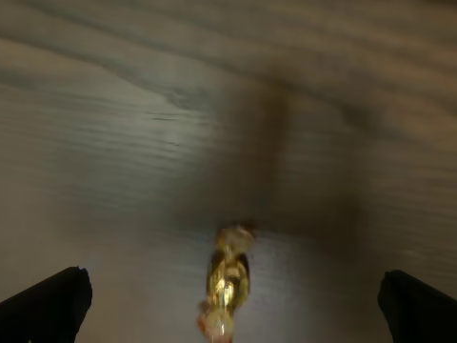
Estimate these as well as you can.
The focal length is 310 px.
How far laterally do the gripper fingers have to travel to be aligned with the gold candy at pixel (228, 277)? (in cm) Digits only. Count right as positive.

-0.5

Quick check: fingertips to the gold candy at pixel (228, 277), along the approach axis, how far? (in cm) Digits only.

3.2

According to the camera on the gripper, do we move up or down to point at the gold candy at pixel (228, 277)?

down

